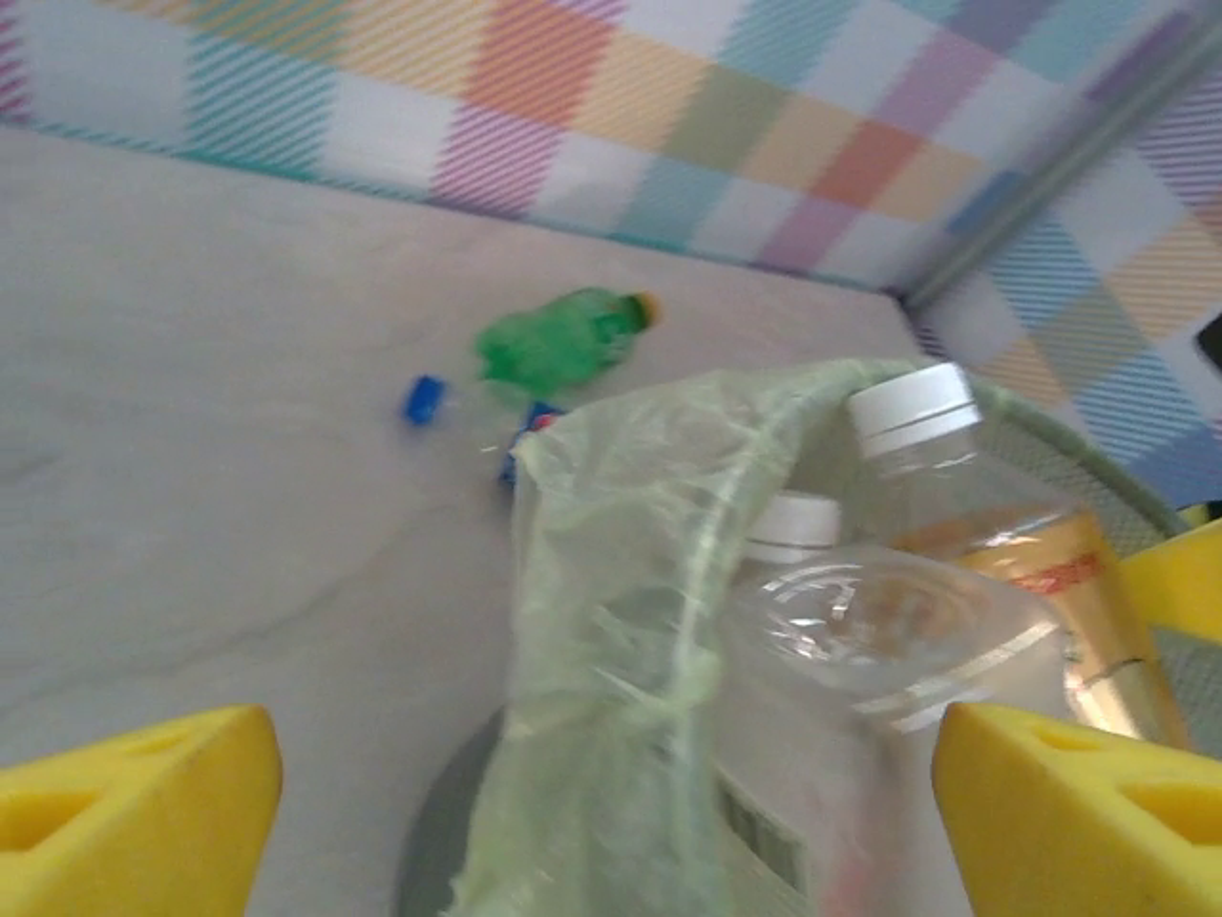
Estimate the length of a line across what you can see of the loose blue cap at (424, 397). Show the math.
Real size ≈ 3.4 cm
Edges: (411, 425), (434, 377)
Size in the image = √((434 - 411)² + (425 - 377)²) = 53 px
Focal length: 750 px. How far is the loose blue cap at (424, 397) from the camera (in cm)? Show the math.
Depth = focal length · real size / size in the image = 750 · 3.4 / 53 = 48.1 cm
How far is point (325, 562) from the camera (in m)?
0.405
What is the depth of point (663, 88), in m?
0.585
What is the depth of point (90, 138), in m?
0.497
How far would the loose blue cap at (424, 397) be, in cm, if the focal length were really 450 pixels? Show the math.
Depth = focal length · real size / size in the image = 450 · 3.4 / 53 = 28.9 cm
